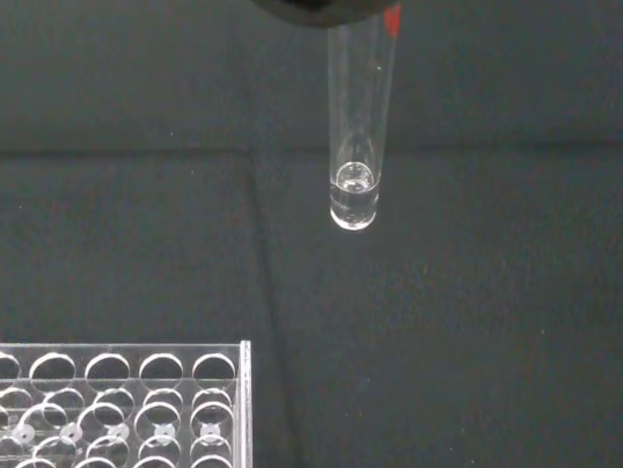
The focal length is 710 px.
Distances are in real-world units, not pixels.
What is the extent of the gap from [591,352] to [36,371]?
1.095ft

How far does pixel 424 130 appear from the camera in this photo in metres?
0.570

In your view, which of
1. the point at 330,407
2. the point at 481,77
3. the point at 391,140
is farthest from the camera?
the point at 481,77

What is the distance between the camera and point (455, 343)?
0.443 metres

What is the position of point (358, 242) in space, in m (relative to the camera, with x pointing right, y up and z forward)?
(0.032, -0.006, 0.485)

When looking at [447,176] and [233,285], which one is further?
[447,176]

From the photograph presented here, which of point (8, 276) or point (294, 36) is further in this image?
point (294, 36)

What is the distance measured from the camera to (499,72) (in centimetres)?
63.3

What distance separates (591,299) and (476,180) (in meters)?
0.121

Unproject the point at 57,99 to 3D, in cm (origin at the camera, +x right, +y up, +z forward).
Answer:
(-19.1, 10.2, 53.3)

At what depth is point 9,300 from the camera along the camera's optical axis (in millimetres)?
417

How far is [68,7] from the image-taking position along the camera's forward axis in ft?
1.996

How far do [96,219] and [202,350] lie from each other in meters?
0.123

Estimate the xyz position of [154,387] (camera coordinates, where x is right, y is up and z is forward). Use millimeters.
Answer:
(-87, -85, 390)

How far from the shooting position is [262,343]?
423 millimetres

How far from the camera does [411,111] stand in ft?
1.913

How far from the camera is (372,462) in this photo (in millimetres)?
385

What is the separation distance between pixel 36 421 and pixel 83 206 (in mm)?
155

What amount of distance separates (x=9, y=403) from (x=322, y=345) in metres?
0.177

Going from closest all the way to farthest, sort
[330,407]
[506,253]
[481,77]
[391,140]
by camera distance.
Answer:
[330,407] → [506,253] → [391,140] → [481,77]

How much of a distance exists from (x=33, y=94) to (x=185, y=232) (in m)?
0.175

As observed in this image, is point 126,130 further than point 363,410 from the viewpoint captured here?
Yes

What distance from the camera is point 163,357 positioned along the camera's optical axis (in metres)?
0.403
